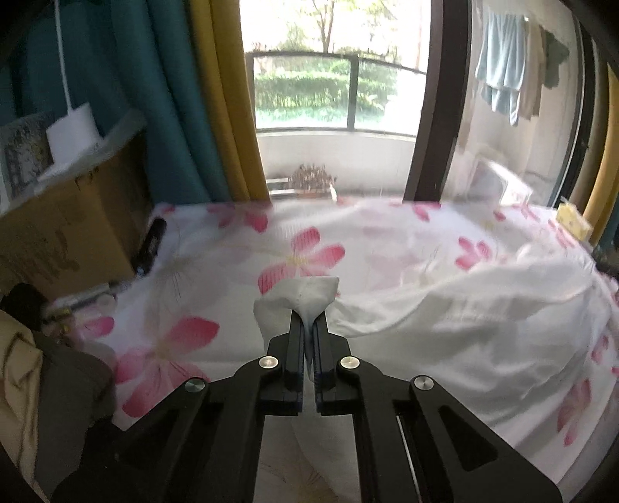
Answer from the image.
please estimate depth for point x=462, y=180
1.885 m.
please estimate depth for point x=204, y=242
0.260 m.
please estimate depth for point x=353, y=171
1.794 m.
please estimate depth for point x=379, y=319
0.190 m.
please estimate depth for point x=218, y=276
0.224 m.
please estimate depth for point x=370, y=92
1.494 m.
